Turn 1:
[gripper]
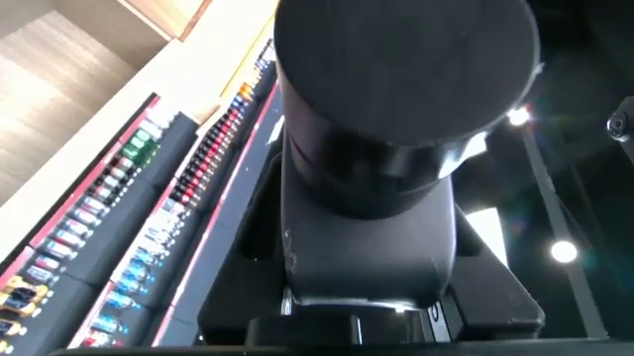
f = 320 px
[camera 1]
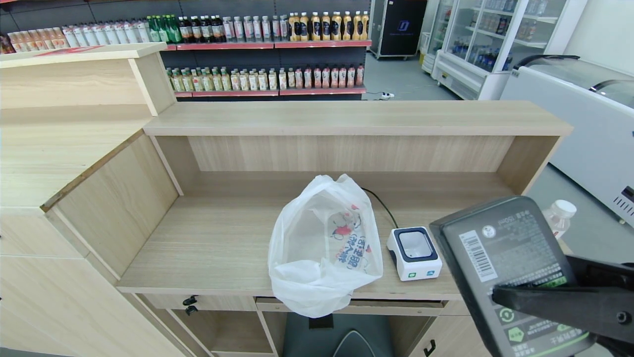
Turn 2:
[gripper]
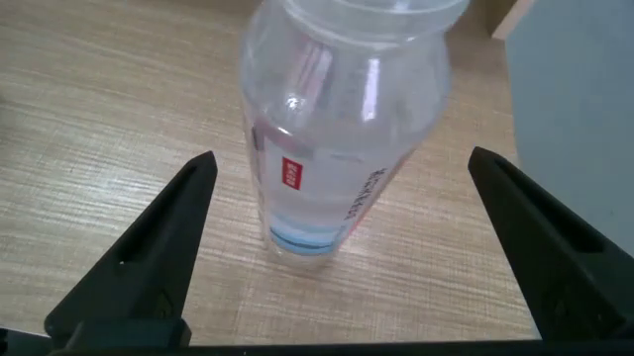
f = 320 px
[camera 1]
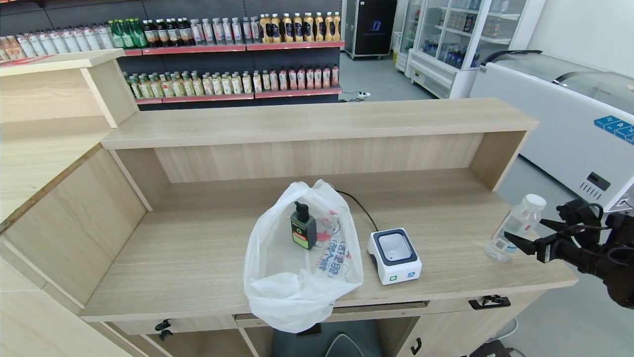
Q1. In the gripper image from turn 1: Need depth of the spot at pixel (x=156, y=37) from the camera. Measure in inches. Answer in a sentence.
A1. Relative to the camera, the spot at pixel (x=156, y=37) sits at a depth of 30.5 in.

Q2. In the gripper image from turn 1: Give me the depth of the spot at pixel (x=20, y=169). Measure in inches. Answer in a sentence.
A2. From the look of it, the spot at pixel (x=20, y=169) is 23.2 in from the camera.

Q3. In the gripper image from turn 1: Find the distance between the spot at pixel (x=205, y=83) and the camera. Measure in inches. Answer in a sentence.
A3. Looking through the camera, the spot at pixel (x=205, y=83) is about 37.1 in away.

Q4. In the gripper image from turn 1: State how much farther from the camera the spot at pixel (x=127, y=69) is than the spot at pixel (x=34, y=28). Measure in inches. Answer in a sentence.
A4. The camera's distance to the spot at pixel (x=127, y=69) is greater than its distance to the spot at pixel (x=34, y=28) by 6.1 in.

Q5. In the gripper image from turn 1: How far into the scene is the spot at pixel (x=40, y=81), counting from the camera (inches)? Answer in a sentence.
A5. Seen from the camera, the spot at pixel (x=40, y=81) lies at a depth of 25.9 in.

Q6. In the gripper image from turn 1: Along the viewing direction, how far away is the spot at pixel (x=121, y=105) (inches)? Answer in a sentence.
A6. The scene depth at the spot at pixel (x=121, y=105) is 24.3 in.

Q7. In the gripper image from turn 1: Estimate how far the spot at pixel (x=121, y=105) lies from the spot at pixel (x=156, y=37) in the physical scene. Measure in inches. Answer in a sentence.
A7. The estimated distance from the spot at pixel (x=121, y=105) to the spot at pixel (x=156, y=37) is 10.1 in.

